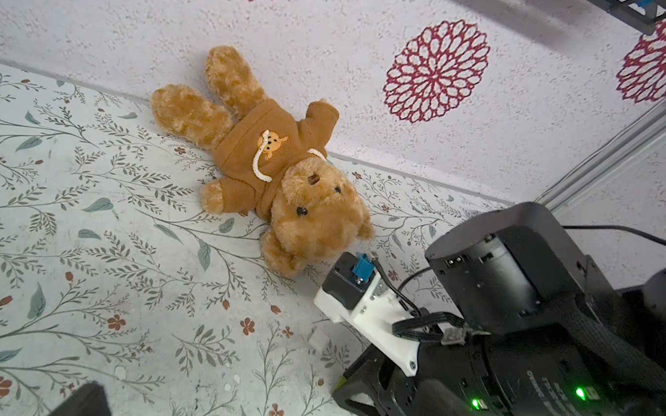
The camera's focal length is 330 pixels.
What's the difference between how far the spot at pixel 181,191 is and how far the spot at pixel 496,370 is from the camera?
Around 17.8 cm
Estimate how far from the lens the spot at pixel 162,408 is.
Around 25.3 cm
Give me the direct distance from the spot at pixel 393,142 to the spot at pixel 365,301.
Around 46.9 cm
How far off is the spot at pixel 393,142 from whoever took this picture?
Around 68.9 cm
